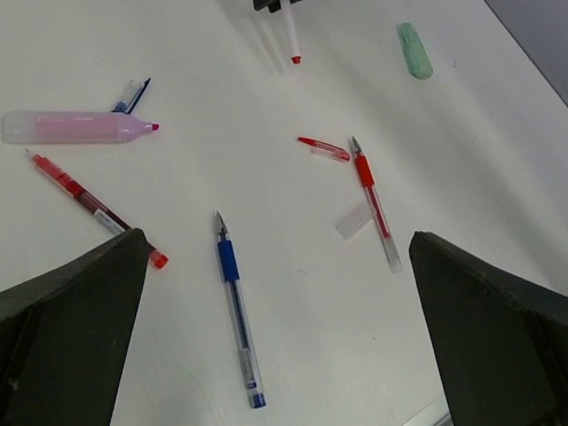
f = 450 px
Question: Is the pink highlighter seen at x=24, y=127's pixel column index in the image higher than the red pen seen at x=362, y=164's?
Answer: No.

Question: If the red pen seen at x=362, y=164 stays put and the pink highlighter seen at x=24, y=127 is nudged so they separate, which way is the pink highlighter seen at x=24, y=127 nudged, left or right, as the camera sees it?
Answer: Left.

